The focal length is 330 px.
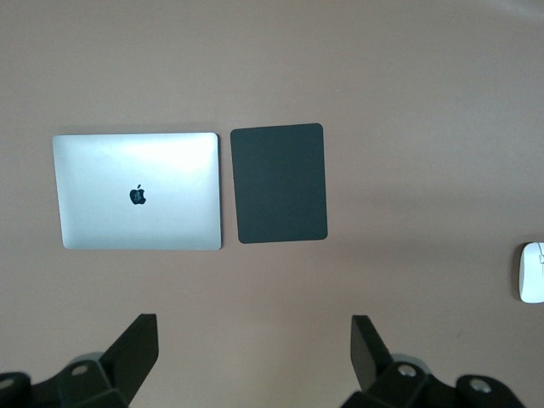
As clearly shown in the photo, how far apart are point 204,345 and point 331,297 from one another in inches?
10.55

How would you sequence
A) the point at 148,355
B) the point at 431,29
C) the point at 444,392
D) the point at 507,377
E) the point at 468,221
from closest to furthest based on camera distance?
the point at 444,392, the point at 148,355, the point at 431,29, the point at 468,221, the point at 507,377

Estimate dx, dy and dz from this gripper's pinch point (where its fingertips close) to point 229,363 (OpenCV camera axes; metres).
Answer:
(-0.080, 0.246, 0.485)

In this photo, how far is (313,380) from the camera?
2.122 feet

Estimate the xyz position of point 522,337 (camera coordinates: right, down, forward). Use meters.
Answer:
(0.469, 0.245, 0.618)

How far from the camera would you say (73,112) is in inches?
23.30

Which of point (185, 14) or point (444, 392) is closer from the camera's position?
point (444, 392)

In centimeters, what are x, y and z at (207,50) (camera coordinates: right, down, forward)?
(-11.6, -27.3, 56.8)

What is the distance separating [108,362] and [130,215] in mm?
541

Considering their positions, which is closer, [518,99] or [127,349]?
[127,349]

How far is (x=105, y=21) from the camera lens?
56.9 centimetres

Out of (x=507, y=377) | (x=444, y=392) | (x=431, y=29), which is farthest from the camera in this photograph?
(x=507, y=377)

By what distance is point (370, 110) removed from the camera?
57.1 cm

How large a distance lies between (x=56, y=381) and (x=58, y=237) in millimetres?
630

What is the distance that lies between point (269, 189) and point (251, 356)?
13.01 inches

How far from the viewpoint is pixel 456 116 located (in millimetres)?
567

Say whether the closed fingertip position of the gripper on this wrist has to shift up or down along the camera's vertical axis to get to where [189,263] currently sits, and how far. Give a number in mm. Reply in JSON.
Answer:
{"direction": "down", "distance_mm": 44}

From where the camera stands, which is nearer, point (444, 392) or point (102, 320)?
point (444, 392)

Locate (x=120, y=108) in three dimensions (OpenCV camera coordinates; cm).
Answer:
(-27.7, -17.8, 58.8)

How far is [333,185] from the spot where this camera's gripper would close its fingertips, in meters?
0.454

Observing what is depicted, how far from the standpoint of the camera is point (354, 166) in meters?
0.585

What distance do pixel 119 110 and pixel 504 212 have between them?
0.716 m

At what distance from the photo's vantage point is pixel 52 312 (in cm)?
64.9

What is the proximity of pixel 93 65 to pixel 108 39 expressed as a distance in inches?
2.06

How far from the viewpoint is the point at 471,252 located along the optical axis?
0.600 m

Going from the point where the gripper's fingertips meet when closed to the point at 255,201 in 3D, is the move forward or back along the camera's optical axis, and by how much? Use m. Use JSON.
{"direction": "forward", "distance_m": 0.436}

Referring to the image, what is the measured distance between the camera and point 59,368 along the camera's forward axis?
0.665 metres
